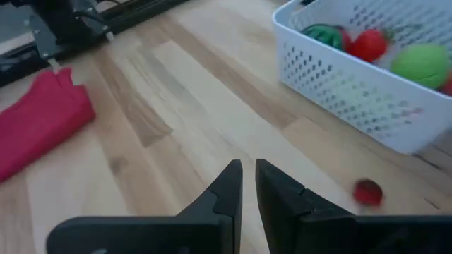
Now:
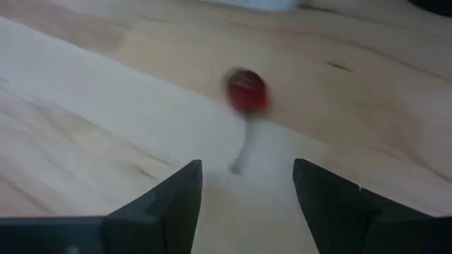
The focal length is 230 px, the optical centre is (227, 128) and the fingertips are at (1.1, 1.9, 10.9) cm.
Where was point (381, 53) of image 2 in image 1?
out of view
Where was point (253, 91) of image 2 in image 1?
[374, 193]
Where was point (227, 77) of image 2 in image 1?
[358, 181]
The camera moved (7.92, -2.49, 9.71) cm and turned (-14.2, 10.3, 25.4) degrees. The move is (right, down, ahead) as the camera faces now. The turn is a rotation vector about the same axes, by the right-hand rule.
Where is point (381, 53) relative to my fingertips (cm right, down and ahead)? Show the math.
Match in image 1: out of view, so can't triangulate
Estimated depth: about 12.6 cm
Right of the camera: about 8.6 cm
Down from the camera: about -4.1 cm
Offset = (right, down, depth) - fingertips = (8.6, -4.1, 12.6) - (1.1, 1.9, 10.9) = (7.5, -6.0, 1.7) cm
Between the fingers? no
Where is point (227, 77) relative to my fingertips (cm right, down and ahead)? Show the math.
Match in image 1: (358, 181)
Lens distortion: small
With the camera's turn undone = (358, 181) rotated by (14.2, -10.3, -25.4) degrees = (306, 75)
Disparity in x = 306 - 227 = 79 px
Pixels from centre = 306 - 227 = 79 px
Depth = (focal length * move right - pixels from centre * move ahead) / disparity = (230 * 7.92 - 79 * 9.71) / 79 = (1821.6 - 767.09) / 79 = 1054.51 / 79 = 13.3 cm
Right of the camera = (x - centre x) * depth / focal length = (227 - 227) * 13.3 / 230 = 0.0 cm
Down from the camera = (y - centre y) * depth / focal length = (77 - 128) * 13.3 / 230 = -2.9 cm
Offset = (right, down, depth) - fingertips = (0.0, -2.9, 13.3) - (1.1, 1.9, 10.9) = (-1.1, -4.8, 2.4) cm
Between the fingers? no
